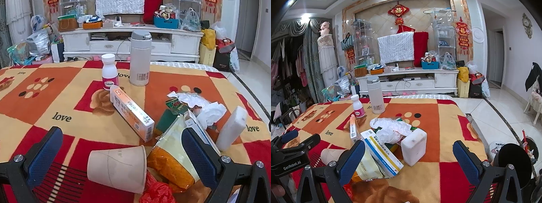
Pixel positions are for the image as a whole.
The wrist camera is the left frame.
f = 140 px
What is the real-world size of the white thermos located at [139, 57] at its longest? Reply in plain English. From one end to the other, the white thermos located at [139, 57] is roughly 176 millimetres.
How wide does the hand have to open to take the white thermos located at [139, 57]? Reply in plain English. The real-world width of the white thermos located at [139, 57] is close to 63 millimetres.
